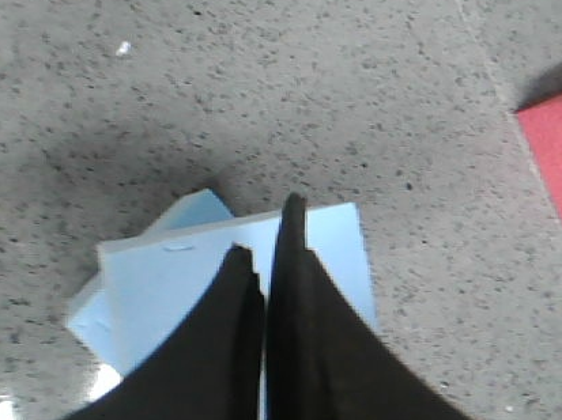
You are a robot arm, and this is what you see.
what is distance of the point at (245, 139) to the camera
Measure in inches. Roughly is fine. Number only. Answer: 11
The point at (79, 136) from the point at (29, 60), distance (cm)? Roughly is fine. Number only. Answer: 4
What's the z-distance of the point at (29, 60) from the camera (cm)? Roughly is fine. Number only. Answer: 26
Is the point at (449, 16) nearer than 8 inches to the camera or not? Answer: no
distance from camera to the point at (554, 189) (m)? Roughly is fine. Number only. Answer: 0.31
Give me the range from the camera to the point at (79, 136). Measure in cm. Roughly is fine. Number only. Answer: 26
